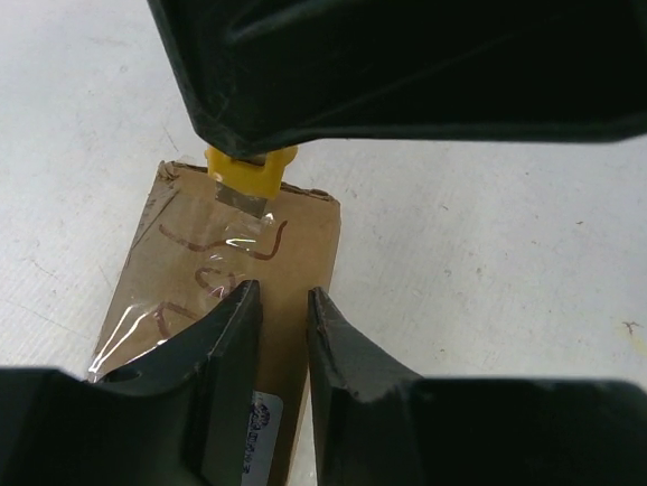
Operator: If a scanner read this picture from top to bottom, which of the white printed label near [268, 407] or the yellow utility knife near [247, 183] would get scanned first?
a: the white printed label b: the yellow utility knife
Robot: b
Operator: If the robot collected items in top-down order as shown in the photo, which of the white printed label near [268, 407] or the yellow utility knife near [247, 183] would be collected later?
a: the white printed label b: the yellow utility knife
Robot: a
